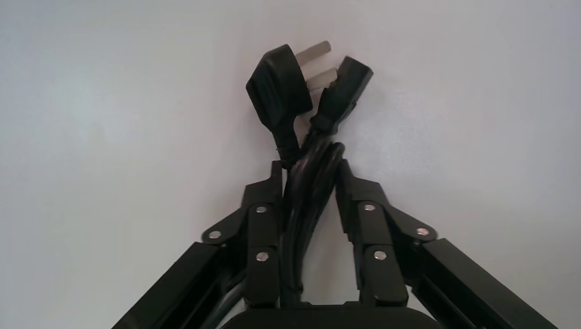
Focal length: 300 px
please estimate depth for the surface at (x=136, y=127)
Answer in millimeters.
196 millimeters

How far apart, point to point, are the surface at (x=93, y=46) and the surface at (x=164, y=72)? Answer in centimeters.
5 centimeters

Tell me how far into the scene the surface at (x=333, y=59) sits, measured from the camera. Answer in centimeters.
18 centimeters

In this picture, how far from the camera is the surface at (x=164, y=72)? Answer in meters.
0.19 meters

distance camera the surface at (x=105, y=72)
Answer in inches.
8 inches

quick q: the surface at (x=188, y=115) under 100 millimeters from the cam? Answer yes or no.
no

